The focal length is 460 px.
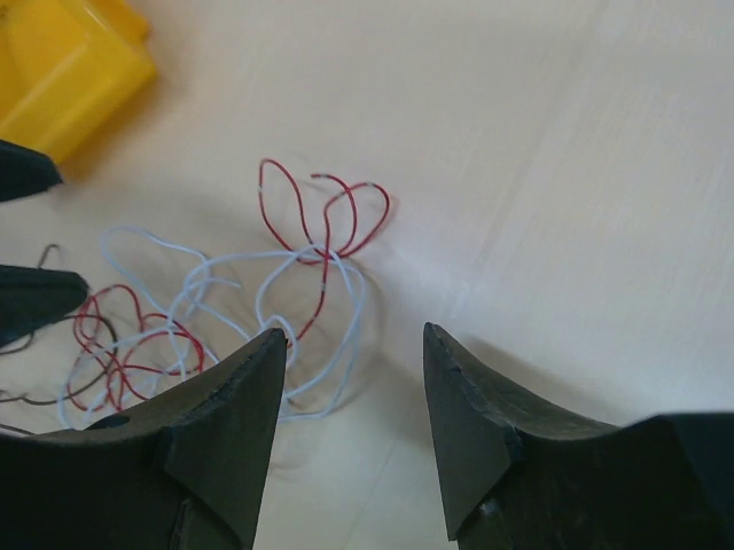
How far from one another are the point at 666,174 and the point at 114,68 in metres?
0.25

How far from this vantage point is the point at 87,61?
8.89 inches

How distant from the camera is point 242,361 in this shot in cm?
11.0

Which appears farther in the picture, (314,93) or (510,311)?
(314,93)

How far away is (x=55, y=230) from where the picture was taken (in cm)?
27.6

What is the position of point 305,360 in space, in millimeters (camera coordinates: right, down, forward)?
(-28, 36, 200)

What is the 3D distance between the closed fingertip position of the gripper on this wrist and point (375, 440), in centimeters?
5.8

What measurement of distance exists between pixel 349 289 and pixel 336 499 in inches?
3.43

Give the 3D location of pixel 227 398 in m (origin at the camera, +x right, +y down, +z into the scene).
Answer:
(-0.028, 0.023, 0.088)

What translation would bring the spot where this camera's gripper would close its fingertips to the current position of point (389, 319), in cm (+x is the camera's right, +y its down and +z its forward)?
(1.4, -0.2, 4.0)

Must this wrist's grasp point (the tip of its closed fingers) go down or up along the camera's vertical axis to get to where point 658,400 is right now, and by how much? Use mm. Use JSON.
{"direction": "down", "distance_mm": 22}

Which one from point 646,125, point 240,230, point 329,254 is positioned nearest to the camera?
point 646,125

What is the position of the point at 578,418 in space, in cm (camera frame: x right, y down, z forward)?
(3.5, 2.3, 7.5)

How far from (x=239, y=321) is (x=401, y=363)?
83 millimetres

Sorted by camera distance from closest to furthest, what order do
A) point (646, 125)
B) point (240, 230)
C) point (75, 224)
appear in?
point (646, 125), point (240, 230), point (75, 224)

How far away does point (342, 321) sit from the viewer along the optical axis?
0.20m

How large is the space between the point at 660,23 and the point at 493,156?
7.6 centimetres

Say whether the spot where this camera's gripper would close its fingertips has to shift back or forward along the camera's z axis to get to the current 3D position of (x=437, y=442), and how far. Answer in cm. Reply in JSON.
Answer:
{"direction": "back", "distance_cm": 3.2}

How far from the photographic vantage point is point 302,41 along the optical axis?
0.745ft

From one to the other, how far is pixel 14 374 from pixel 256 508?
0.813 feet

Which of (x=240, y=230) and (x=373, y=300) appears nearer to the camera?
(x=373, y=300)

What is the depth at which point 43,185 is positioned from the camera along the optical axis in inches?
6.63

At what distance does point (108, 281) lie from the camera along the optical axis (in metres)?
0.25

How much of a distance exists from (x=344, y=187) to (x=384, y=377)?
86 millimetres

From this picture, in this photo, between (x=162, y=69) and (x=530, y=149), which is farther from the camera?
(x=162, y=69)

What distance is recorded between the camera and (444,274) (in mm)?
183

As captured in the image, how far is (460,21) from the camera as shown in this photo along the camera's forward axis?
0.645 ft
